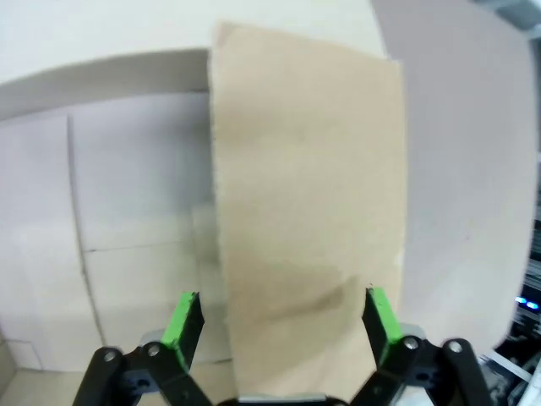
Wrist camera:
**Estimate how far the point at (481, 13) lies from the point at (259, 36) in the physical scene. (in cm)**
42.1 cm

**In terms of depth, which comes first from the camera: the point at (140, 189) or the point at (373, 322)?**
The point at (373, 322)

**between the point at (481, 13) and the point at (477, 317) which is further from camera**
The point at (477, 317)

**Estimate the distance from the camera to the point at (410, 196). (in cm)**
30.5 cm

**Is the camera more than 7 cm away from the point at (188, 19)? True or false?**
True

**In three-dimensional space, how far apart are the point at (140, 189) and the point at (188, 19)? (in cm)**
14.4 cm

